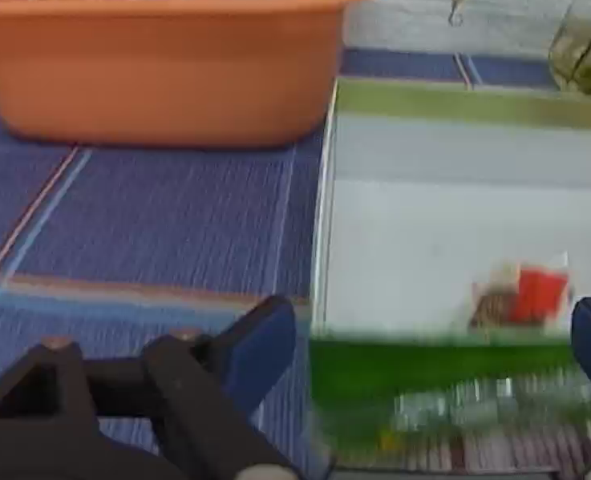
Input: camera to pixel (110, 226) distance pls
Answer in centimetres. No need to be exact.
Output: 35 centimetres
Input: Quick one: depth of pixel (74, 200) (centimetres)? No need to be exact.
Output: 37 centimetres
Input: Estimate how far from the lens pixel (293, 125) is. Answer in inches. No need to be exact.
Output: 16 inches
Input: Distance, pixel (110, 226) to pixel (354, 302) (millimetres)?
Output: 155 millimetres
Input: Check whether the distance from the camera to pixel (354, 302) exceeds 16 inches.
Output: No
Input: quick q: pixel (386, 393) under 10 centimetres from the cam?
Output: No
